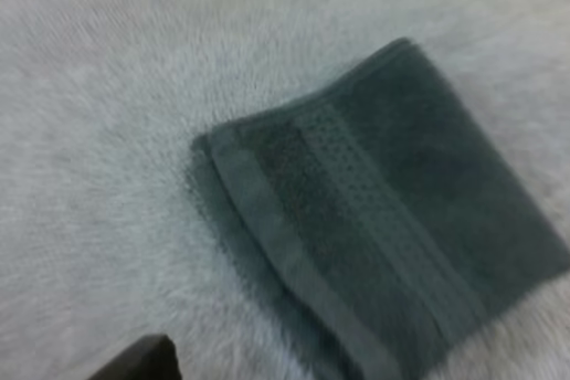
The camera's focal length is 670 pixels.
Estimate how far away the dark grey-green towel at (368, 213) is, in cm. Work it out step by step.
Real size ≈ 14.0 cm
Opposite edges: (288, 103), (461, 340)
Apparent size = sqrt((461 - 288)^2 + (340 - 103)^2) = 293 px
Distance from the camera = focal length * real size / apparent size = 670 * 14.0 / 293 = 32.0 cm
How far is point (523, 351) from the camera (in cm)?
32.5
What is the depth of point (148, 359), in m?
0.086
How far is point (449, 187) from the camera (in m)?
0.342
